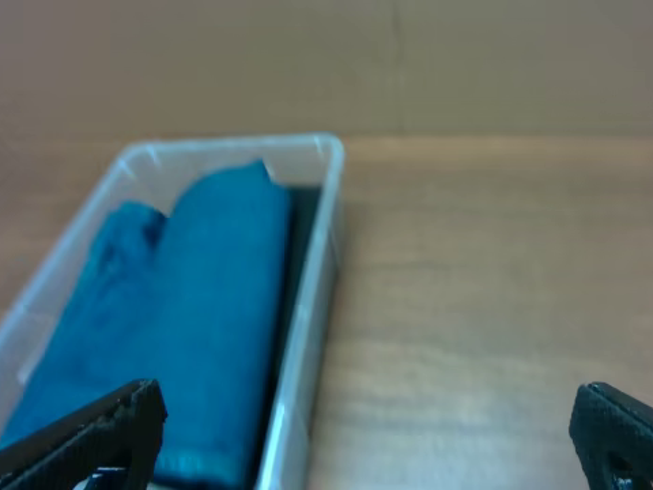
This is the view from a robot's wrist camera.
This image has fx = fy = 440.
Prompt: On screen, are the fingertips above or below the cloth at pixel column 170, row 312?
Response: below

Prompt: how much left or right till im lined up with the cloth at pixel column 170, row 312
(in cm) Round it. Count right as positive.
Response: -17

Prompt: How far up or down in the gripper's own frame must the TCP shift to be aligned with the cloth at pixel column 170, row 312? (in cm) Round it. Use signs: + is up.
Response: -13

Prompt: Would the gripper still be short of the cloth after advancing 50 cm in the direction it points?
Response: no

